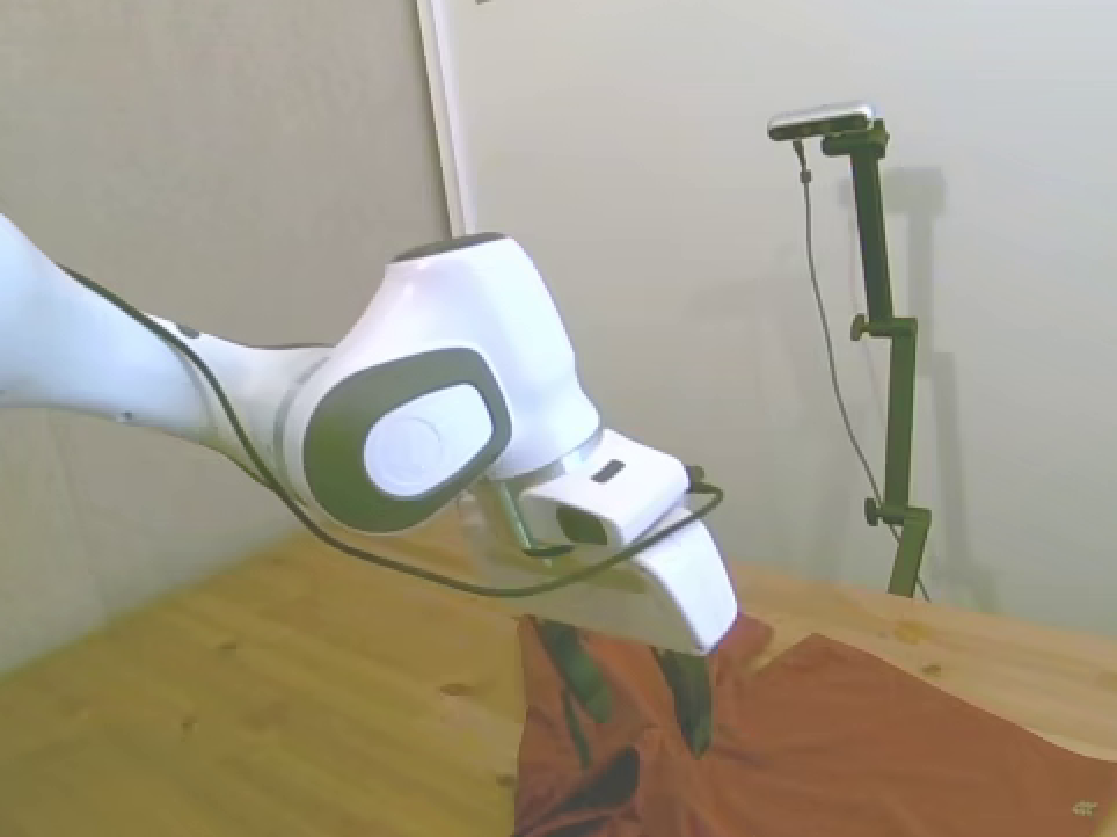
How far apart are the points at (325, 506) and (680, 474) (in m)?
0.192
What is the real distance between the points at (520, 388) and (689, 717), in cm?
23.3
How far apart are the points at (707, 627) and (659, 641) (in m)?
0.054
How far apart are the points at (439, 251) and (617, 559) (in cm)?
19.8
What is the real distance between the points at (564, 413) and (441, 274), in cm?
10.4
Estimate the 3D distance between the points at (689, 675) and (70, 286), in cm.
40.1
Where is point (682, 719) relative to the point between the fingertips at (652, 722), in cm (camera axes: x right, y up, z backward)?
1.2, 1.8, 4.7
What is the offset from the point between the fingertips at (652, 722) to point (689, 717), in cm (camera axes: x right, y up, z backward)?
1.6, 2.2, 5.4
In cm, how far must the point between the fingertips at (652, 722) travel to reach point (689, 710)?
6.5
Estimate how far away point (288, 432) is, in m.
0.474
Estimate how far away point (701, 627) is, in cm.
49.8
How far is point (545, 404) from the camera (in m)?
0.509
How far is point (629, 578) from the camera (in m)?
0.528
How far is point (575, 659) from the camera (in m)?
0.626
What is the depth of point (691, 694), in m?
0.558
